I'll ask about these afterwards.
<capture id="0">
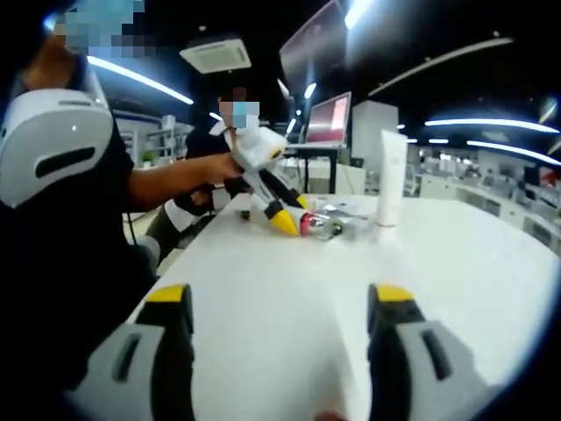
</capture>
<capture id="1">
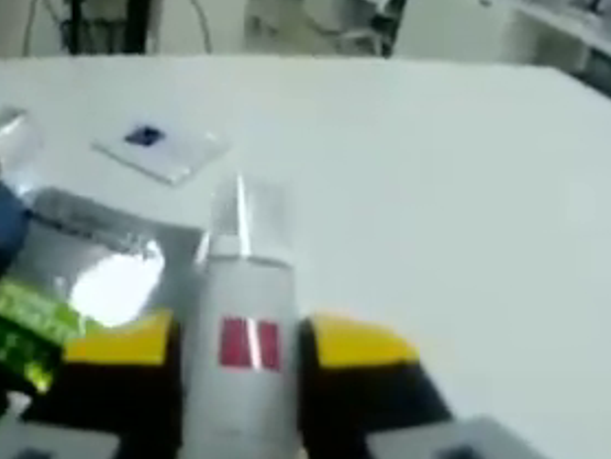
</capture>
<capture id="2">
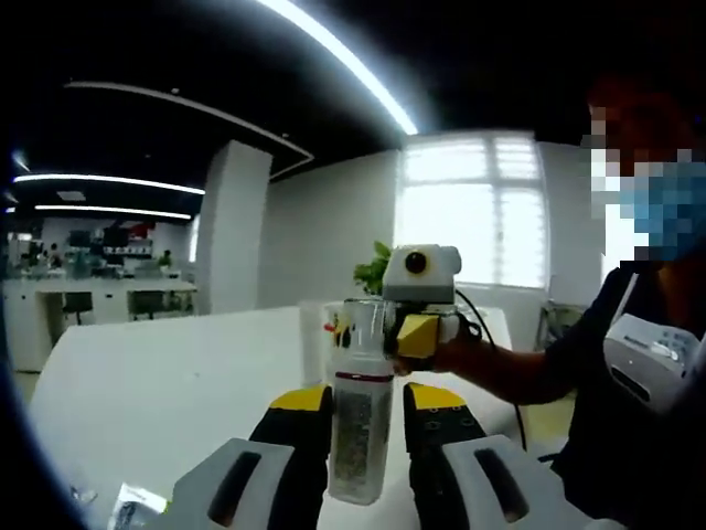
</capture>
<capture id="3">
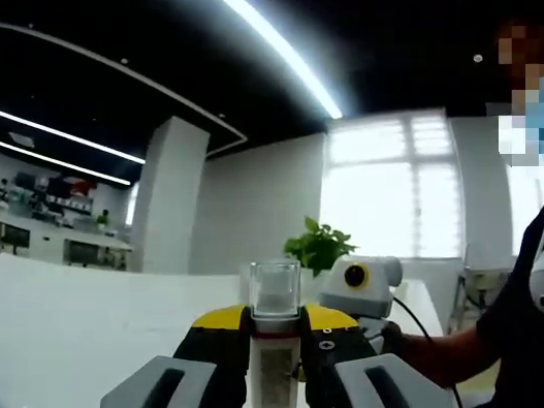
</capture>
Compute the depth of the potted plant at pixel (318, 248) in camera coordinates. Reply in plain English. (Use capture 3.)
Its depth is about 100.3 centimeters.
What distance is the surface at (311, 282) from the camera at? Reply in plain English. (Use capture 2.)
332.9 centimeters.
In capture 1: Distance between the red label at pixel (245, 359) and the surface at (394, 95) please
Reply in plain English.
That's roughly 37.9 centimeters.
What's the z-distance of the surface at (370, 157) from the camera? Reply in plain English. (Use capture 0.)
Its depth is about 427.4 centimeters.
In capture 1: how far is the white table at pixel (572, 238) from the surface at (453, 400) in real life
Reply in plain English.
Looks like 18.8 centimeters.
